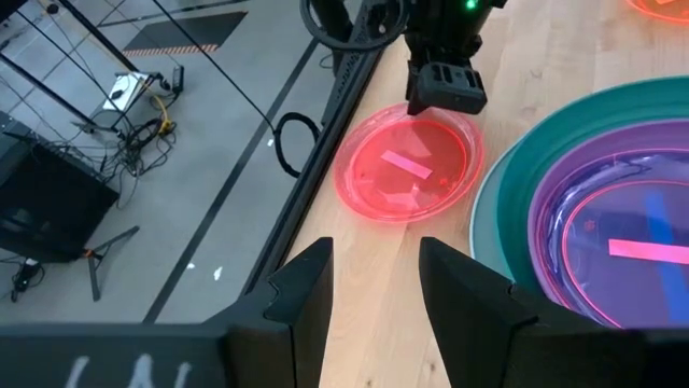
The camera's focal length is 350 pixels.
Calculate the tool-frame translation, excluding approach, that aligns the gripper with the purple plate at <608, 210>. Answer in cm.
18.2 cm to the right; 4.0 cm down

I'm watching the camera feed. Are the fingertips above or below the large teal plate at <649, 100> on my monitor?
below

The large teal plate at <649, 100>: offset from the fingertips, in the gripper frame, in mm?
234 mm to the right; 34 mm up; 194 mm forward

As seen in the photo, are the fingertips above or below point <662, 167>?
below

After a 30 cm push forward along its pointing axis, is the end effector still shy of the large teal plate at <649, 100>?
no

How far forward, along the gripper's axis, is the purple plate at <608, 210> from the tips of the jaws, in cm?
14.0 cm

